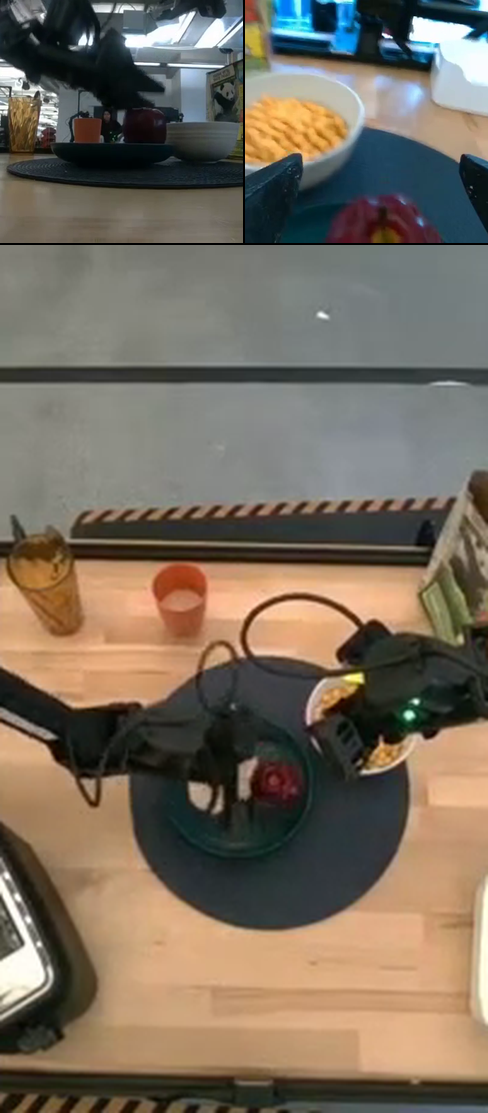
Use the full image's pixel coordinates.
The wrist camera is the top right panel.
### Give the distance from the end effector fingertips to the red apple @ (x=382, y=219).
0.030 m

